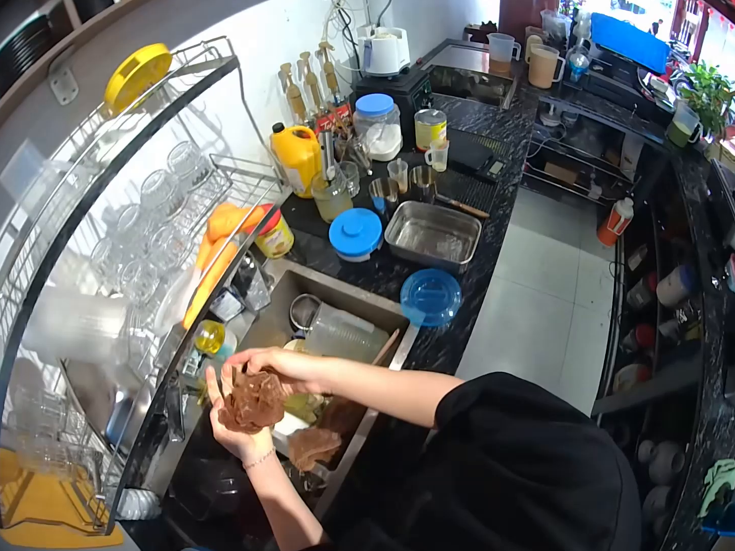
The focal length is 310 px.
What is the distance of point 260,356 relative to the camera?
0.367m

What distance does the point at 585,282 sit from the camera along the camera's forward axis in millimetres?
1535

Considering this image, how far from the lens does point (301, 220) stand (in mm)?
897

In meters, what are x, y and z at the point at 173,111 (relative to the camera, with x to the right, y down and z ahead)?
(-0.235, -0.196, 0.279)

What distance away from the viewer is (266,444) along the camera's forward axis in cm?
36.8

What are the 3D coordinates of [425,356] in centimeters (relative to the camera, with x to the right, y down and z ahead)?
(12.1, 17.1, 63.4)

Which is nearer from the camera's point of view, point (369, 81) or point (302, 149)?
point (302, 149)

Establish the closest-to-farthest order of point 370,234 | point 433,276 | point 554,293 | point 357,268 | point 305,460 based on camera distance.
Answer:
point 305,460
point 433,276
point 370,234
point 357,268
point 554,293

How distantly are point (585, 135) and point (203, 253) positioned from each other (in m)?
2.055

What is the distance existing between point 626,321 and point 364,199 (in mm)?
1592

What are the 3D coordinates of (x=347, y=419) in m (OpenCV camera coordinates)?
(-0.051, 0.335, 0.669)

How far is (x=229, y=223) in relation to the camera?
0.477 meters

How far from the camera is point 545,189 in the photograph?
1.850 metres

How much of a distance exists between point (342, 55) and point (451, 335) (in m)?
0.991

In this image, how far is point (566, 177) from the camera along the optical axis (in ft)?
5.181

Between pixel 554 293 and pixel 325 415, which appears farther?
pixel 554 293

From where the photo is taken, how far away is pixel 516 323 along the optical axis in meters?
1.531

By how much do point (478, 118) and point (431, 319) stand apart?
0.863 m

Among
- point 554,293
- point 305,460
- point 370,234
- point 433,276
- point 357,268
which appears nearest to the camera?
point 305,460

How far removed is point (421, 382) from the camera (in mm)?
371

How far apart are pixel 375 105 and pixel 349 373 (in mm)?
775

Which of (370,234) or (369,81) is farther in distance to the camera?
(369,81)

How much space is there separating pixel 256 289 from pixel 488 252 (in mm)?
618
